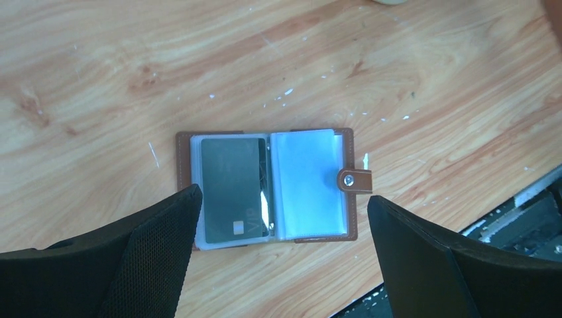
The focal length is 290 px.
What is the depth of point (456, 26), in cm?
31.0
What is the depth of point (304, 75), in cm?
27.3
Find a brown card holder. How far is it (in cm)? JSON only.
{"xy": [356, 187], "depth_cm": 24.8}
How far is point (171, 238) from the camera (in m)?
0.11
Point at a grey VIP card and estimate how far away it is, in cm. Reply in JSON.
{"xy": [232, 177], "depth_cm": 23.9}
